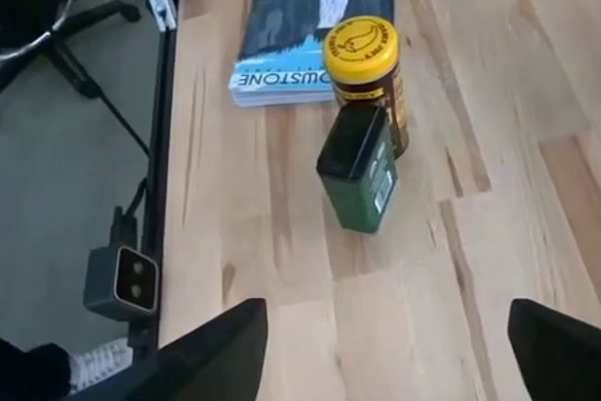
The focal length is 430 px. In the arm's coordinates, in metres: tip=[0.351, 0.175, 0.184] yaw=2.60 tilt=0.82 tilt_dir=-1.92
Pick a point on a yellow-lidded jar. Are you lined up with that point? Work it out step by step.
Yellow-lidded jar: at (361, 42)
Where the gripper would land if it went straight down: (427, 396)
Error right in the image ≈ -0.021 m
Error up in the image ≈ 0.198 m
Image right, in the arm's axes = (cos(yaw), sin(yaw)) = (cos(2.60), sin(2.60)) = (-0.857, 0.516)
Image up, in the arm's axes = (-sin(yaw), cos(yaw)) = (-0.516, -0.857)
Move = error right · image right + error up · image up = -0.021 · (-0.857, 0.516) + 0.198 · (-0.516, -0.857) = (-0.084, -0.181) m
Goal = tip + move = (0.351, 0.175) + (-0.084, -0.181) = (0.267, -0.006) m
Distance to move = √((-0.084)² + (-0.181)²) = 0.200 m
Lined up (within 0.02 m)? 0.200 ≥ 0.02, so no
